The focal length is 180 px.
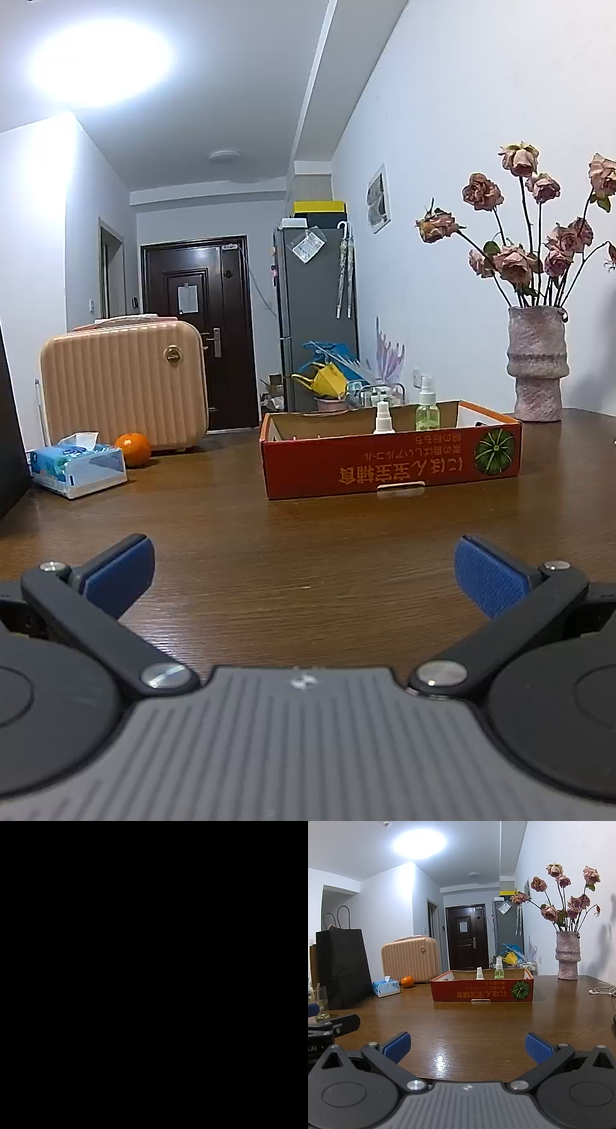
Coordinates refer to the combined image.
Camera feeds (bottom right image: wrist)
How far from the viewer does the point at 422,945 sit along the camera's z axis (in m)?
0.86

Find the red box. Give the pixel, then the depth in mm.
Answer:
(482, 992), 532 mm

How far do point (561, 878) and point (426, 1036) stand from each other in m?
0.73

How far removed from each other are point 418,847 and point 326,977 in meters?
2.85

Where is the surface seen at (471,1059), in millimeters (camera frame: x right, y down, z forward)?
(14, 135, 257)

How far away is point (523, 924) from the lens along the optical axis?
3.09 meters

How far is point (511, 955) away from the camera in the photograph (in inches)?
115.05

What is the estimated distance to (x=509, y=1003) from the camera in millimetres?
502

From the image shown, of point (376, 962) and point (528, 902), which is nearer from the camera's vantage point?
point (528, 902)

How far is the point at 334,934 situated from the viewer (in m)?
0.53

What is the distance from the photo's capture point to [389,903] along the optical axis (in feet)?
9.90

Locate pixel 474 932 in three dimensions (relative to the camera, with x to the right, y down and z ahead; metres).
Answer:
(0.368, -1.238, 5.036)

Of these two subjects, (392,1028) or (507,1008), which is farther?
(507,1008)

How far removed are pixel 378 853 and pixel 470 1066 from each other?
335.0 centimetres

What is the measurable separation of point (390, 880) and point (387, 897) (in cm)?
38.0

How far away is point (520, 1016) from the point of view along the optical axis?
404 millimetres

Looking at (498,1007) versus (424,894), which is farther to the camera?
(424,894)

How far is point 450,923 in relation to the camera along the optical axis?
5.10 m

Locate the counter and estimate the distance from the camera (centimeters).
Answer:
[492,1023], 38.6 centimeters
